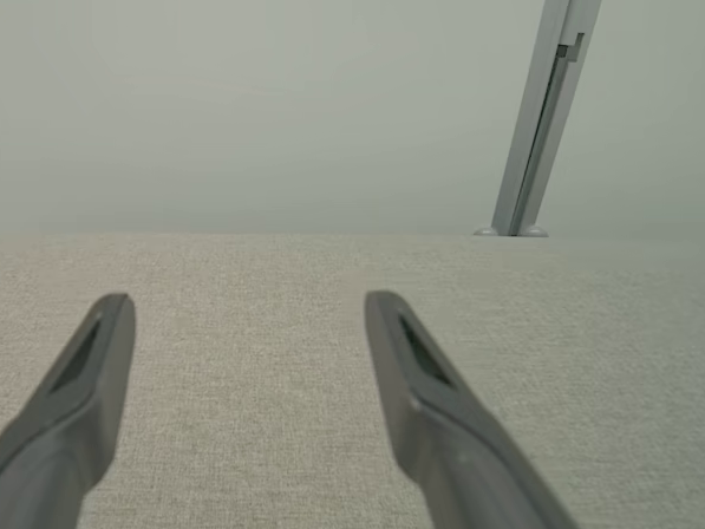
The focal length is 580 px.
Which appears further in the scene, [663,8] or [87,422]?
[663,8]

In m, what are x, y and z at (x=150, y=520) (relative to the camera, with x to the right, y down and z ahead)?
(-0.088, 0.112, 0.241)

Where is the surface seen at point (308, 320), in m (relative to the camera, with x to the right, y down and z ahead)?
(-0.029, 0.037, 0.382)

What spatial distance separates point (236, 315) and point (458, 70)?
0.51 m

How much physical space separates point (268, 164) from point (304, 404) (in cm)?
51.7

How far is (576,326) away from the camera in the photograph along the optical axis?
40.3 centimetres

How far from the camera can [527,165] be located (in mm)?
841

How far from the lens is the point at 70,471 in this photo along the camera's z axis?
70mm

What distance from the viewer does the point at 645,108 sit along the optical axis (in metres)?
0.81

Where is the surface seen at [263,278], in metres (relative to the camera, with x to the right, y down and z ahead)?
(-0.067, 0.010, 0.430)

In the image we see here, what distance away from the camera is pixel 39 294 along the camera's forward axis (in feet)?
1.27

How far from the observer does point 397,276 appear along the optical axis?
450 millimetres

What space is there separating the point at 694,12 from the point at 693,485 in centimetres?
67.2

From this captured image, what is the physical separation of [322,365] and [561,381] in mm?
136

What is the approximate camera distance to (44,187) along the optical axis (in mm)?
743

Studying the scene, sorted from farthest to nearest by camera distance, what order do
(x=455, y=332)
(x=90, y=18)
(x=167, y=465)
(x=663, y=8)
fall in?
(x=663, y=8), (x=90, y=18), (x=455, y=332), (x=167, y=465)

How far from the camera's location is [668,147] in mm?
846

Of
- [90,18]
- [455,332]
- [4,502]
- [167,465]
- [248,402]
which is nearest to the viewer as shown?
[4,502]

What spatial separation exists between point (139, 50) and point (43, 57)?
12.1 centimetres

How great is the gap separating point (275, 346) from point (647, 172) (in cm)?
70.6

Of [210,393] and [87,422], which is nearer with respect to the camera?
[87,422]

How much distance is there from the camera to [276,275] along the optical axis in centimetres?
43.5

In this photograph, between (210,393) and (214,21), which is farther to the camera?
(214,21)
